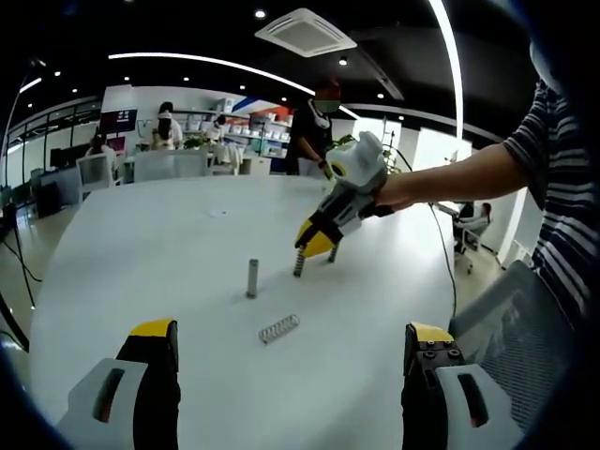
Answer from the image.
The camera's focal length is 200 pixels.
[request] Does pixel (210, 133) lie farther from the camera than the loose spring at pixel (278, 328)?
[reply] Yes
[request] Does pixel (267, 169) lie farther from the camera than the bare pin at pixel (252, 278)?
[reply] Yes
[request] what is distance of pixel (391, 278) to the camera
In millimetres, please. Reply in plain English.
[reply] The range from the camera to pixel (391, 278) is 354mm.
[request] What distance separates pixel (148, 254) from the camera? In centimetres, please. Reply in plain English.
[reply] Pixel (148, 254) is at a depth of 28.5cm.
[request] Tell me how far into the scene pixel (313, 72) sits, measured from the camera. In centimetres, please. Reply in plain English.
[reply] Relative to the camera, pixel (313, 72) sits at a depth of 352.6cm.
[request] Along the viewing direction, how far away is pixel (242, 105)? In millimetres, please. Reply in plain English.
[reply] From the lens, pixel (242, 105) is about 4442mm away.
